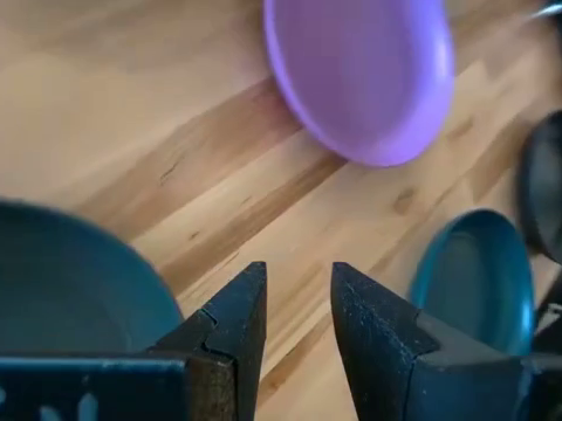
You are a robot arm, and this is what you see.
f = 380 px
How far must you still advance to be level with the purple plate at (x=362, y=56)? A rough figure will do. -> 0.25 meters
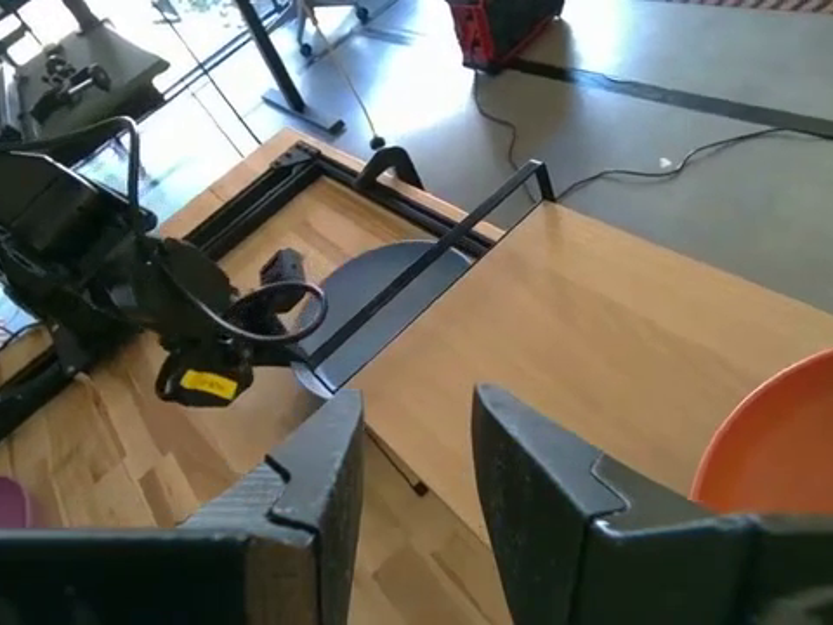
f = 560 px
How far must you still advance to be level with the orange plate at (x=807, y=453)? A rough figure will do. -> 0.08 meters
